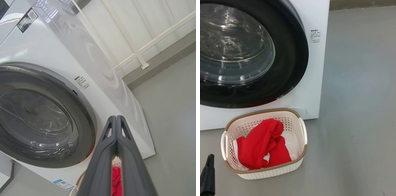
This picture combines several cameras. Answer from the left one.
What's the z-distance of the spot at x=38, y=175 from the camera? Maybe 51.0 in.
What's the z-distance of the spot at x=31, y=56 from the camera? Maybe 17.1 in.
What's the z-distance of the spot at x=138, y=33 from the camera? Maybe 51.3 in.
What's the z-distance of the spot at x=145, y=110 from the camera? Maybe 37.3 in.
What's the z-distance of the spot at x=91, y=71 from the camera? Maybe 18.7 in.
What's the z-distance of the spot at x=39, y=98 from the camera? Maybe 20.0 in.
